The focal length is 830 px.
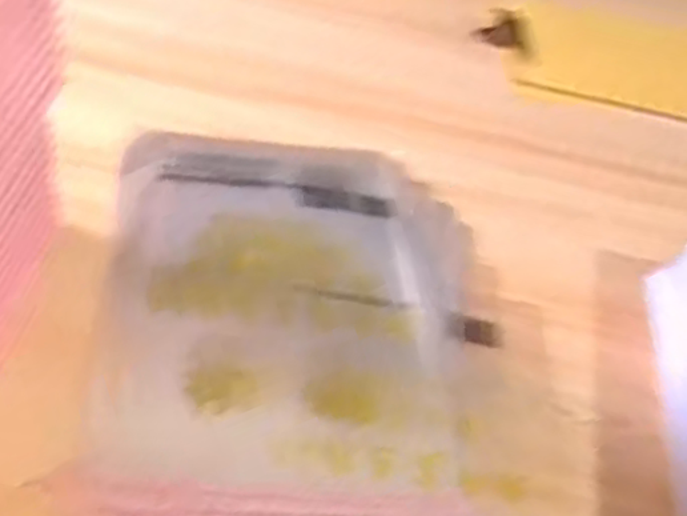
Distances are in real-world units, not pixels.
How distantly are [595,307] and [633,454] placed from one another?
14.2 cm

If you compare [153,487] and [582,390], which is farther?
[582,390]

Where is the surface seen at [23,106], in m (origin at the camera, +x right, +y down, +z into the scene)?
(-0.194, -0.092, 0.488)

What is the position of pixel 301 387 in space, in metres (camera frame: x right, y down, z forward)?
(-0.027, 0.083, 0.533)

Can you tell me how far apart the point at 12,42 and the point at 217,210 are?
21.2cm

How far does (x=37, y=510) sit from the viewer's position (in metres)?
0.438

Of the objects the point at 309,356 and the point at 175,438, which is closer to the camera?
the point at 175,438

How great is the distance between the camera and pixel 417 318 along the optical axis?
0.582 metres

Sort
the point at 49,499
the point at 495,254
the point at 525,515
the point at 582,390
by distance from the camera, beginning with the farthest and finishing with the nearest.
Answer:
the point at 495,254 > the point at 582,390 > the point at 525,515 > the point at 49,499

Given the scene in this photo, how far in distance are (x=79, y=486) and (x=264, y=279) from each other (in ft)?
0.667

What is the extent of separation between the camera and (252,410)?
51.2 cm

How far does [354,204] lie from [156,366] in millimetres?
237

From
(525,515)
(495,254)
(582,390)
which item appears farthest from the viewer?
(495,254)

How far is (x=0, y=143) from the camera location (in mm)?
482

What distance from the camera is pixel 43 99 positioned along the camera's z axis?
498 millimetres

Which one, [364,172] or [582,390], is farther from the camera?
[364,172]

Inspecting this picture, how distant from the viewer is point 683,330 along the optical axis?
2.091 ft

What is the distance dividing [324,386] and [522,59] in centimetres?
48.8

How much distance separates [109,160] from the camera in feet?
2.133

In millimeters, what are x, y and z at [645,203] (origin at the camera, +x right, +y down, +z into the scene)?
(274, -50, 803)

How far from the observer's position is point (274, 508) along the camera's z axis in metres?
0.474

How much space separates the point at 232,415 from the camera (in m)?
0.506

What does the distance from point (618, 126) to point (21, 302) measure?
640 mm
